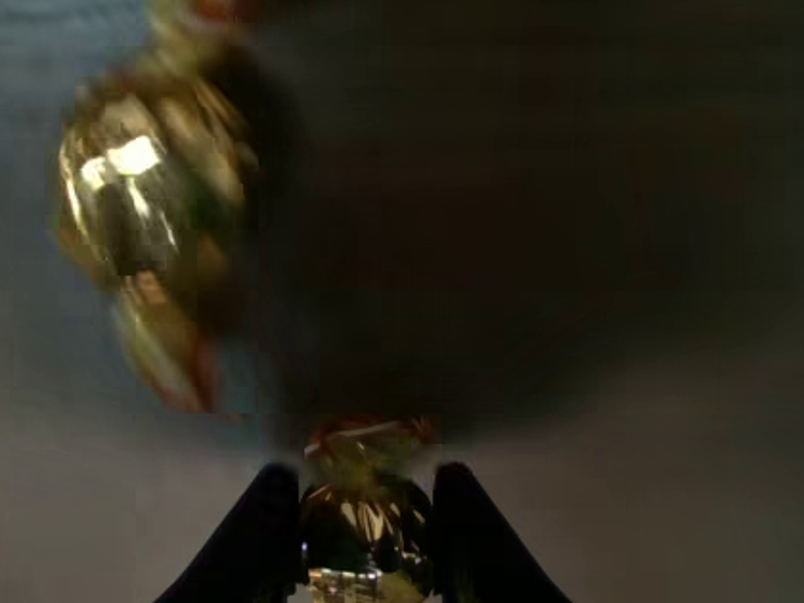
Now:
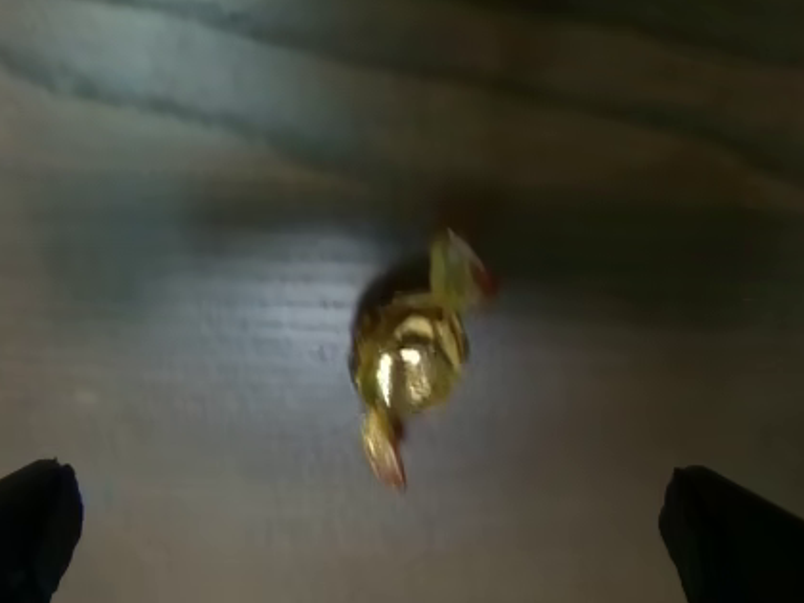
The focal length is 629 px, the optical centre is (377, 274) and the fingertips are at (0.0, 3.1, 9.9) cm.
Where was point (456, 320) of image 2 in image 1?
[209, 91]
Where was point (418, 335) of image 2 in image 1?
[136, 135]
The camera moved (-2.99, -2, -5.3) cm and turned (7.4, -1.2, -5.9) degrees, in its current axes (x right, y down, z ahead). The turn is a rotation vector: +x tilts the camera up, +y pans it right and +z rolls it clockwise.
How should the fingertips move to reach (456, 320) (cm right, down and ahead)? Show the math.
In image 1: (209, 91)
Lens distortion: small
Without the rotation = (209, 91) rotated by (-7.4, 1.2, 5.9) degrees = (243, 162)
Disparity in x = 243 - 456 = -213 px
Pixels from centre = 243 - 377 = -134 px
Depth = (focal length * move right - pixels from centre * move ahead) / disparity = (629 * (-2.99) - (-134) * (-5.3)) / (-213) = (-1880.71 - 710.2) / (-213) = -2590.91 / (-213) = 12.2 cm
Right of the camera = (x - centre x) * depth / focal length = (456 - 377) * 12.2 / 629 = 1.5 cm
Down from the camera = (y - centre y) * depth / focal length = (320 - 274) * 12.2 / 629 = 0.9 cm
From the fingertips = (right, down, depth) - fingertips = (1.5, 0.9, 12.2) - (0.0, 3.1, 9.9) = (1.5, -2.2, 2.3) cm
If I closed now, would that point be between the fingertips? no
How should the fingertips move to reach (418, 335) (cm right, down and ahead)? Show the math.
In image 1: (136, 135)
Lens distortion: small
Without the rotation = (136, 135) rotated by (-7.4, 1.2, 5.9) degrees = (167, 196)
Disparity in x = 167 - 418 = -251 px
Pixels from centre = 167 - 377 = -210 px
Depth = (focal length * move right - pixels from centre * move ahead) / disparity = (629 * (-2.99) - (-210) * (-5.3)) / (-251) = (-1880.71 - 1113) / (-251) = -2993.71 / (-251) = 11.9 cm
Right of the camera = (x - centre x) * depth / focal length = (418 - 377) * 11.9 / 629 = 0.8 cm
Down from the camera = (y - centre y) * depth / focal length = (335 - 274) * 11.9 / 629 = 1.2 cm
From the fingertips = (right, down, depth) - fingertips = (0.8, 1.2, 11.9) - (0.0, 3.1, 9.9) = (0.8, -1.9, 2.0) cm
If I closed now, would that point be between the fingertips? no
